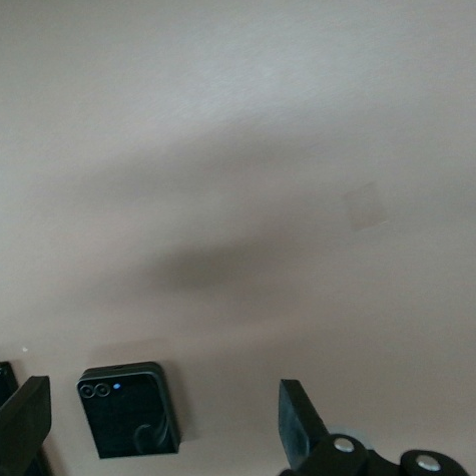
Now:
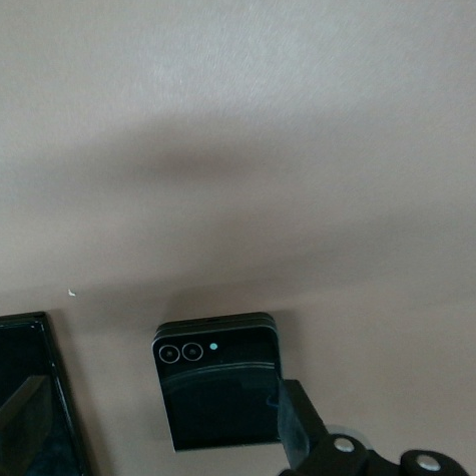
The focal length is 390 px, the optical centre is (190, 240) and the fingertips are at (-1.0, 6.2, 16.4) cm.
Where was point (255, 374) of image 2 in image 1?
[144, 406]
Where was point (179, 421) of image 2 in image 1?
[98, 438]
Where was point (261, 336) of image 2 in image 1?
[146, 379]
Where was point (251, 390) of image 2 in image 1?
[141, 417]
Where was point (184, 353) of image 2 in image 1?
[97, 390]
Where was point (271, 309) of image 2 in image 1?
[159, 359]
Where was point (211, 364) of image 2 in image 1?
[115, 399]
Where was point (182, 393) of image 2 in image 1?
[99, 418]
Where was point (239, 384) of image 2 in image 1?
[134, 413]
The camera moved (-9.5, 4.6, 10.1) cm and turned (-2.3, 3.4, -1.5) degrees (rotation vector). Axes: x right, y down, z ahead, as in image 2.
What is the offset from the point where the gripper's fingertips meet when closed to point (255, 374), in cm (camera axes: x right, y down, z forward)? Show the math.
Same point in image 1: (144, 406)
Lens distortion: small
With the camera's turn undone = (144, 406) rotated by (2.3, -3.4, 1.5) degrees = (117, 388)
Disparity in x = 117 − 255 = -138 px
Pixels from centre = 117 − 190 = -73 px
Depth = (focal length × move right − pixels from centre × move ahead) / disparity = (390 × (-9.5) − (-73) × 10.1) / (-138) = (-3705 − (-737.3)) / (-138) = -2967.7 / (-138) = 21.5 cm
Right of the camera = (x − centre x) × depth / focal length = (255 − 190) × 21.5 / 390 = 3.6 cm
Down from the camera = (y − centre y) × depth / focal length = (374 − 240) × 21.5 / 390 = 7.4 cm
From the fingertips = (right, down, depth) − fingertips = (3.6, 7.4, 21.5) − (-1.0, 6.2, 16.4) = (4.6, 1.2, 5.1) cm
Is that point where the fingertips would close? no
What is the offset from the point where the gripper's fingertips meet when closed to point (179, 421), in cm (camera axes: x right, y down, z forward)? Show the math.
Same point in image 1: (98, 438)
Lens distortion: small
With the camera's turn undone = (98, 438) rotated by (2.3, -3.4, 1.5) degrees = (70, 419)
Disparity in x = 70 − 179 = -109 px
Pixels from centre = 70 − 190 = -120 px
Depth = (focal length × move right − pixels from centre × move ahead) / disparity = (390 × (-9.5) − (-120) × 10.1) / (-109) = (-3705 − (-1212)) / (-109) = -2493 / (-109) = 22.9 cm
Right of the camera = (x − centre x) × depth / focal length = (179 − 190) × 22.9 / 390 = -0.6 cm
Down from the camera = (y − centre y) × depth / focal length = (421 − 240) × 22.9 / 390 = 10.6 cm
From the fingertips = (right, down, depth) − fingertips = (-0.6, 10.6, 22.9) − (-1.0, 6.2, 16.4) = (0.4, 4.4, 6.5) cm
Is that point where the fingertips would close? no
